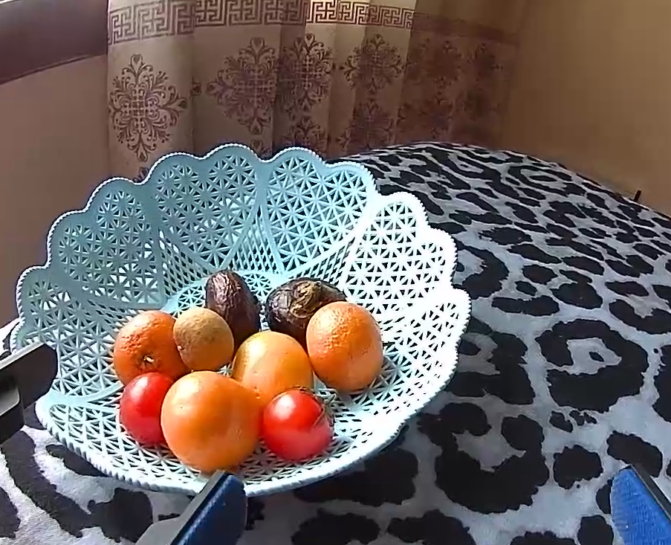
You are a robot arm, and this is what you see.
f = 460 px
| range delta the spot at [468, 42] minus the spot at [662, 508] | 1202 mm |
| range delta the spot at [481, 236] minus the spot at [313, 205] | 46 mm |
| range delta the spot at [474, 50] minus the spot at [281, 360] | 1129 mm |
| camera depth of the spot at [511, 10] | 1345 mm |
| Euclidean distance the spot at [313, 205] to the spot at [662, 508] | 253 mm |
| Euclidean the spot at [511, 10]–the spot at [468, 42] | 296 mm |
